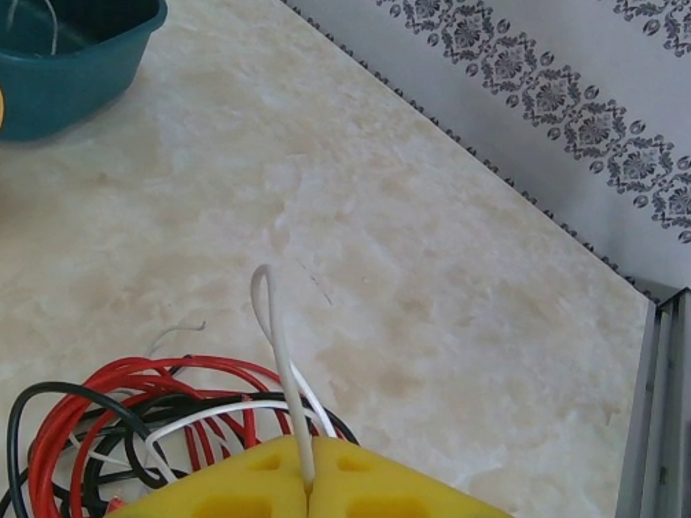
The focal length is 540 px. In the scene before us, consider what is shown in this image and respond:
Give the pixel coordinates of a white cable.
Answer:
(283, 346)

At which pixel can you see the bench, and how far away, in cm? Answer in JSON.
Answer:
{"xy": [396, 250], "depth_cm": 40.7}

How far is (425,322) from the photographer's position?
1.208 ft

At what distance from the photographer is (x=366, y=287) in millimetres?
362

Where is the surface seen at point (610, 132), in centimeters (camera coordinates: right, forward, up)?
(28.3, 60.0, 13.5)

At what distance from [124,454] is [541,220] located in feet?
1.548

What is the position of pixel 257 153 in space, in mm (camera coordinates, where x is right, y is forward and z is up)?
(-66, 404, 79)

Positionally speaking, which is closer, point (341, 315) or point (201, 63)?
point (341, 315)

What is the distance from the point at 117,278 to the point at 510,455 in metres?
0.246

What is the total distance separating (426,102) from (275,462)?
65.4 centimetres

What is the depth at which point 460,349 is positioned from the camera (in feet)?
1.205

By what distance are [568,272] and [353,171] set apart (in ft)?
0.743

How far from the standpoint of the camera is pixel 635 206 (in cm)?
61.6

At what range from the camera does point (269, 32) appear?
1.825 ft

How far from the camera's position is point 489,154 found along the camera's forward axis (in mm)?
671

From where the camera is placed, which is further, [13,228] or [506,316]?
[506,316]

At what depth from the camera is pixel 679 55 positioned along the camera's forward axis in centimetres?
54.7

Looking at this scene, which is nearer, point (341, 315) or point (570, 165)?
point (341, 315)

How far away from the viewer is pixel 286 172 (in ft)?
1.335
